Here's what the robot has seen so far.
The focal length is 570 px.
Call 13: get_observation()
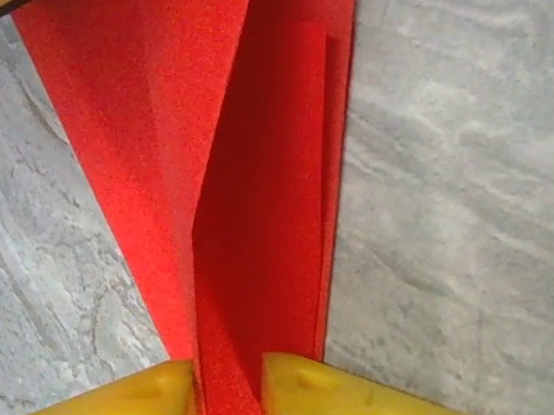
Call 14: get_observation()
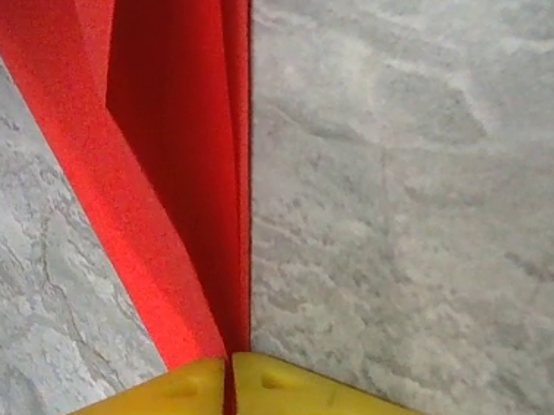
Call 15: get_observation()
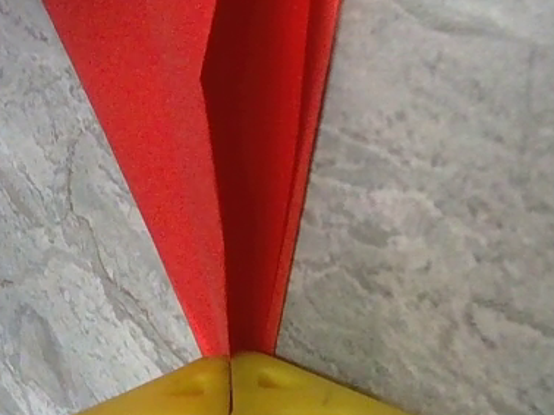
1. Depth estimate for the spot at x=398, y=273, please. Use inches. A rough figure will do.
Roughly 3 inches from the viewpoint.
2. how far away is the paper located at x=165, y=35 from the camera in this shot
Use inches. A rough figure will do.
The depth is 3 inches.
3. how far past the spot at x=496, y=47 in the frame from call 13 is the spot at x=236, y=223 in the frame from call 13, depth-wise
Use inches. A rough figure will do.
Something like 1 inch.
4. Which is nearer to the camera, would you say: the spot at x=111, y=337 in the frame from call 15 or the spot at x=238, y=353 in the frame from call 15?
The spot at x=238, y=353 in the frame from call 15 is closer.
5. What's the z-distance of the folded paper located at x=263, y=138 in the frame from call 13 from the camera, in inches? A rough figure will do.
It's about 3 inches away.
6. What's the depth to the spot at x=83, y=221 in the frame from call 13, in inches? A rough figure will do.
Around 5 inches.
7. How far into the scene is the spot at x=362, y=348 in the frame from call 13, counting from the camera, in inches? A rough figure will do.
Around 3 inches.
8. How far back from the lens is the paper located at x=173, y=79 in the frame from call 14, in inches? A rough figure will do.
About 3 inches from the camera.
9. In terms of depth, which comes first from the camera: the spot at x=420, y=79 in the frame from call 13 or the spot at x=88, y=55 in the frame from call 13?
the spot at x=420, y=79 in the frame from call 13
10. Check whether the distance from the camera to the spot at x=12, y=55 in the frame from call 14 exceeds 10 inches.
no
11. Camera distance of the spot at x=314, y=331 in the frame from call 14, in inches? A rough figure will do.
Maybe 3 inches.
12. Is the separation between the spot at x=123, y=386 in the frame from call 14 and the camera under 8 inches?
yes
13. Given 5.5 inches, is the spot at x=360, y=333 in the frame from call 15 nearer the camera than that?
yes
